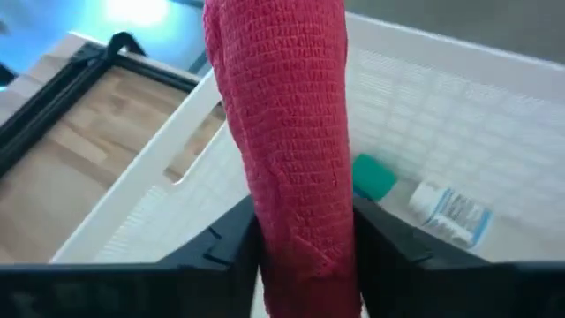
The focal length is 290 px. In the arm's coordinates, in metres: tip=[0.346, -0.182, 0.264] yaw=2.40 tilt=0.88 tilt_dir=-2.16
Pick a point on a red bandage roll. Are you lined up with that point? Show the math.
Red bandage roll: at (287, 132)
Spot straight below the gripper: (310, 208)
Gap right in the image ≈ -0.001 m
Gap up in the image ≈ 0.004 m
Image right, in the arm's axes = (cos(yaw), sin(yaw)) = (cos(2.40), sin(2.40)) = (-0.737, 0.675)
Image up, in the arm's axes = (-sin(yaw), cos(yaw)) = (-0.675, -0.737)
Move = gap right * image right + gap up * image up = -0.001 * (-0.737, 0.675) + 0.004 * (-0.675, -0.737) = (-0.002, -0.004) m
Goal = tip + move = (0.346, -0.182) + (-0.002, -0.004) = (0.344, -0.186) m
Distance to move = sqrt((-0.002)^2 + (-0.004)^2) = 0.004 m
Lined up (within 0.02 m)? 0.004 < 0.02, so yes
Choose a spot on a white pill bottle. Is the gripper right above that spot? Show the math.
White pill bottle: at (448, 212)
Spot straight below the gripper: (310, 208)
Gap right in the image ≈ 0.127 m
Gap up in the image ≈ 0.062 m
Image right, in the arm's axes = (cos(yaw), sin(yaw)) = (cos(2.40), sin(2.40)) = (-0.737, 0.675)
Image up, in the arm's axes = (-sin(yaw), cos(yaw)) = (-0.675, -0.737)
Move = gap right * image right + gap up * image up = 0.127 * (-0.737, 0.675) + 0.062 * (-0.675, -0.737) = (-0.135, 0.040) m
Goal = tip + move = (0.346, -0.182) + (-0.135, 0.040) = (0.211, -0.142) m
Distance to move = sqrt((-0.135)^2 + 0.040^2) = 0.141 m
Lined up (within 0.02 m)? 0.141 >= 0.02, so no
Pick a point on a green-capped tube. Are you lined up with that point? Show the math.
Green-capped tube: at (372, 177)
Spot straight below the gripper: (310, 208)
Gap right in the image ≈ 0.056 m
Gap up in the image ≈ 0.107 m
Image right, in the arm's axes = (cos(yaw), sin(yaw)) = (cos(2.40), sin(2.40)) = (-0.737, 0.675)
Image up, in the arm's axes = (-sin(yaw), cos(yaw)) = (-0.675, -0.737)
Move = gap right * image right + gap up * image up = 0.056 * (-0.737, 0.675) + 0.107 * (-0.675, -0.737) = (-0.113, -0.041) m
Goal = tip + move = (0.346, -0.182) + (-0.113, -0.041) = (0.233, -0.223) m
Distance to move = sqrt((-0.113)^2 + (-0.041)^2) = 0.120 m
Lined up (within 0.02 m)? 0.120 >= 0.02, so no
